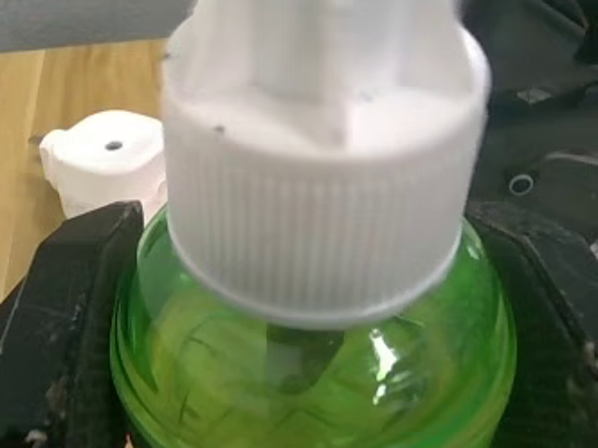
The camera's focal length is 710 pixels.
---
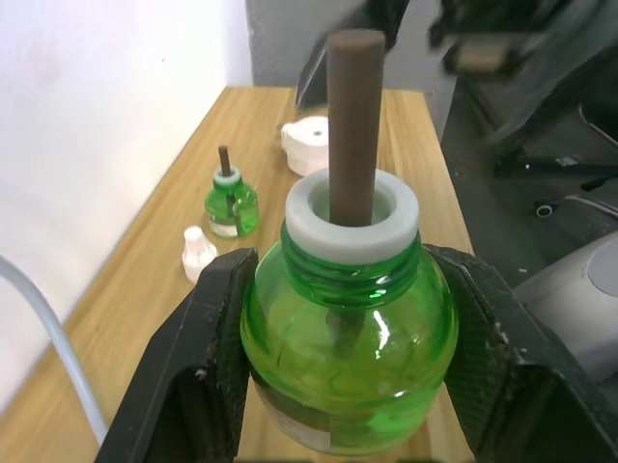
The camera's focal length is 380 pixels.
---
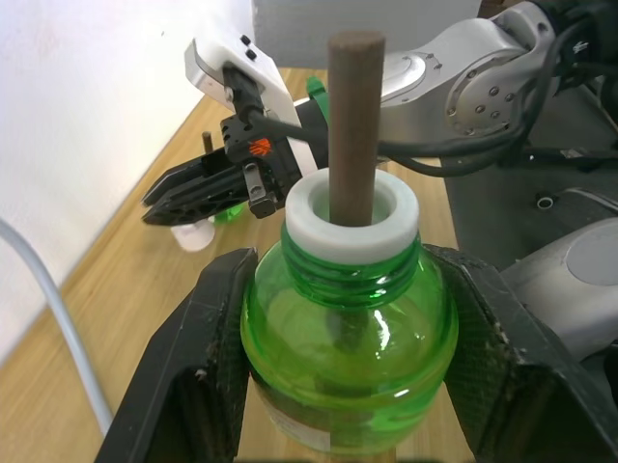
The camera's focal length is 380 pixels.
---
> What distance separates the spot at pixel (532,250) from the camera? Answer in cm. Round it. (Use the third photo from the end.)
8 centimeters
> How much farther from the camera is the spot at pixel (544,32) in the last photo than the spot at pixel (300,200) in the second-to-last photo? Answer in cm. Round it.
13 centimeters
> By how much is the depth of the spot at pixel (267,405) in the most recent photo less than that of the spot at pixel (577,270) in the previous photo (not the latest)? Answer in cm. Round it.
23 centimeters
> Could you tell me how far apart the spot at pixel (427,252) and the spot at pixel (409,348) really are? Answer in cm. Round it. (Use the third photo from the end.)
1 centimeter
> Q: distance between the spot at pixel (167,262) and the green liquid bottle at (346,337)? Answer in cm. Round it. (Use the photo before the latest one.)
27 centimeters
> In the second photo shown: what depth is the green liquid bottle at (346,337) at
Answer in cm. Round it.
7 centimeters
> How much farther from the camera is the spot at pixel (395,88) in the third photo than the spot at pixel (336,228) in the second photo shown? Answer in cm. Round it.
15 centimeters
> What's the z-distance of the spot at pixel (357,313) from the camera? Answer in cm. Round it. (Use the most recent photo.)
6 centimeters
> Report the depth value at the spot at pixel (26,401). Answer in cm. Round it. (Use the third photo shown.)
22 centimeters
